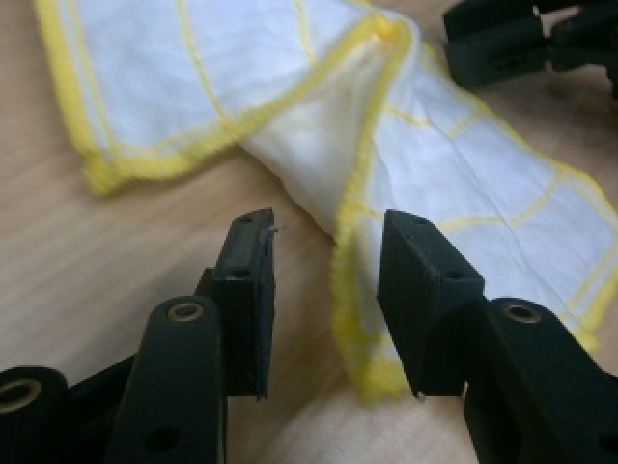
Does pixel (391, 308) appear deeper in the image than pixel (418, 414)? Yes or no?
No
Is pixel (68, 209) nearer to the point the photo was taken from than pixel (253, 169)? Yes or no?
Yes
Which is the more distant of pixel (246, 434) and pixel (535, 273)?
Pixel (535, 273)
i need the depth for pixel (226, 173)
5.8 inches
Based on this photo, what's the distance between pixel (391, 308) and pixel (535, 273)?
3.6 inches
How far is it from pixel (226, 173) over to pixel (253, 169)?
0.4 inches
